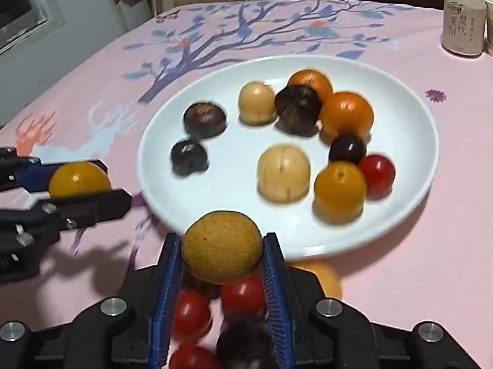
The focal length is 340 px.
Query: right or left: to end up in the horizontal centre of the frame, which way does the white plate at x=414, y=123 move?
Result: Left
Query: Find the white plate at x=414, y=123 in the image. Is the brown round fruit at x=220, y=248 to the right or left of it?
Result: Left
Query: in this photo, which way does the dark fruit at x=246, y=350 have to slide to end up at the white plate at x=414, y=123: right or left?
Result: Right
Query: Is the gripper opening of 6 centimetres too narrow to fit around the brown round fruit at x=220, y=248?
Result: No
